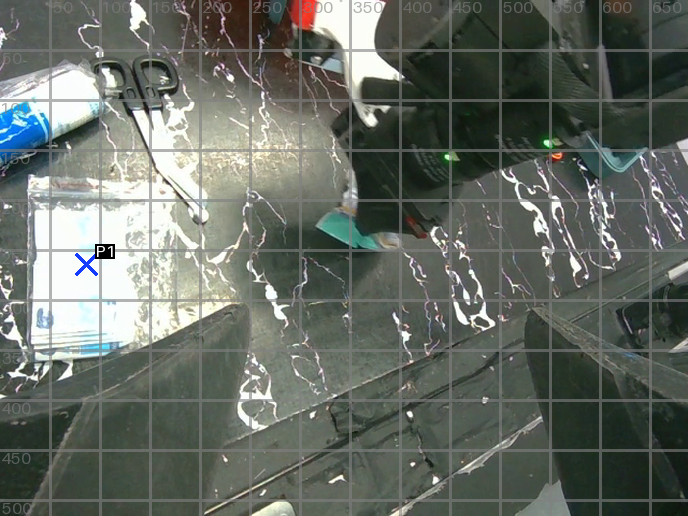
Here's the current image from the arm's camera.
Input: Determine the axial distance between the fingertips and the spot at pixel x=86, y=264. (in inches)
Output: 4.3 in
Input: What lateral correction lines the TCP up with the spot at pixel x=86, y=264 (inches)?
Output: 7.7 in left
